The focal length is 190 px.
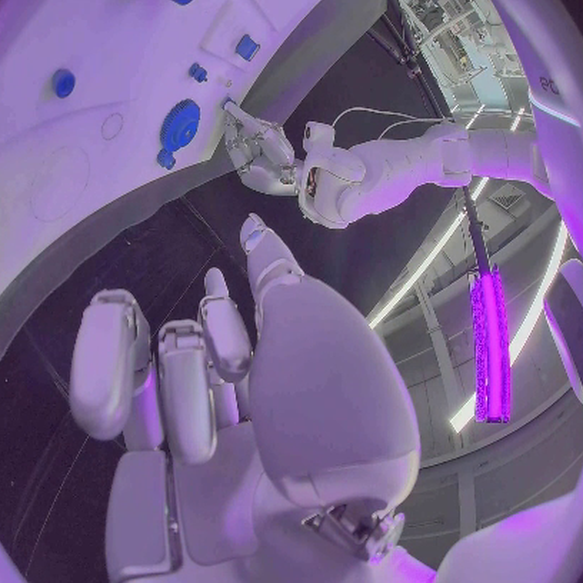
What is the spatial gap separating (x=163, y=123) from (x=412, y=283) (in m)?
2.694

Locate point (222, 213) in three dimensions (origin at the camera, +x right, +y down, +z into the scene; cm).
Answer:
(-37.1, -34.5, 97.7)

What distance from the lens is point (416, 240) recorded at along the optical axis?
122.7cm

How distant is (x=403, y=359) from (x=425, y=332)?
1.490 ft

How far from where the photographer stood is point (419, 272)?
86.45 inches

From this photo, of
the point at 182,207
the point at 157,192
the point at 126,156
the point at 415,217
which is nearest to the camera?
the point at 126,156

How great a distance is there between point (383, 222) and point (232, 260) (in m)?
0.957

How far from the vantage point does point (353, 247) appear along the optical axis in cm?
118.3

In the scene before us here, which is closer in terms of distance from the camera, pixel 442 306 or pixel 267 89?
pixel 267 89

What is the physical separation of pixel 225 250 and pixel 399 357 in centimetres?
276.1

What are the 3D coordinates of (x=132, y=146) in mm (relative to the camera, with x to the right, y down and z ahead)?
(-172, -134, 146)

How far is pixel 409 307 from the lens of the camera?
2.728 m

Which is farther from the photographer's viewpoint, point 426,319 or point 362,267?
point 426,319

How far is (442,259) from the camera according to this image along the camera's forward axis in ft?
8.731

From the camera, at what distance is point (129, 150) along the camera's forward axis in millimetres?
145

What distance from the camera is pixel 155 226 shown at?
0.759 metres

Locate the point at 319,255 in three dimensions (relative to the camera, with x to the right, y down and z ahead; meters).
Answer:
(0.171, -0.179, 1.173)

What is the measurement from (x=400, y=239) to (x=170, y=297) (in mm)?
1397

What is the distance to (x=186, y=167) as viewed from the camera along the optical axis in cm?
30.6

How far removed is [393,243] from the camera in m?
1.208

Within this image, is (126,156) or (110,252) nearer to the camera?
(126,156)

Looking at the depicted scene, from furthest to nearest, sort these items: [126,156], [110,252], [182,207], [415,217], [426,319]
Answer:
[426,319] → [415,217] → [182,207] → [110,252] → [126,156]

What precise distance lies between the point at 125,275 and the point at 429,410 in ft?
11.018
